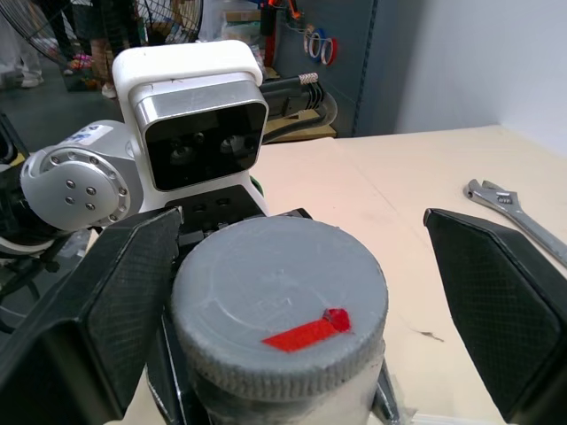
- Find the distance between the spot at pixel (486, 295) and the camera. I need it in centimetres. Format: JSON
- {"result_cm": 7}
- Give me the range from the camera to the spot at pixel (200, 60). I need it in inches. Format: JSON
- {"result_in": 4}
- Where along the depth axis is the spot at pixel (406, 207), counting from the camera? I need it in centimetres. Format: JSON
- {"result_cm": 47}
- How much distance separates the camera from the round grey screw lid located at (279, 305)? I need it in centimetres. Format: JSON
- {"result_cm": 7}
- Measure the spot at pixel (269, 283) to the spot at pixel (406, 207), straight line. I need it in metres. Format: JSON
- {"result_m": 0.43}
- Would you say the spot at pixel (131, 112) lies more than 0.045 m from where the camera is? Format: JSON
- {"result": true}
